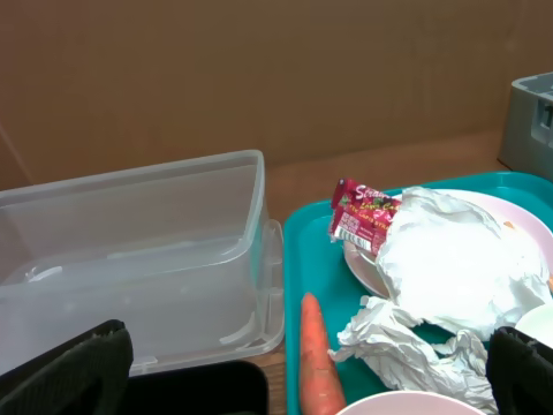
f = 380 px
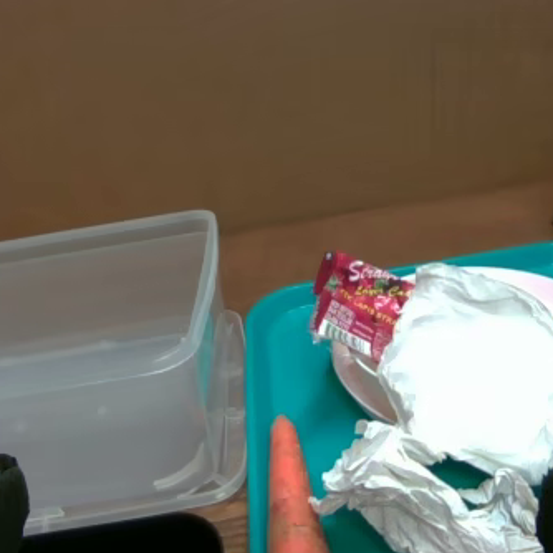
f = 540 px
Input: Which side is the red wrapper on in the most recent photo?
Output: right
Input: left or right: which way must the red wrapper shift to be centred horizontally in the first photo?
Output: left
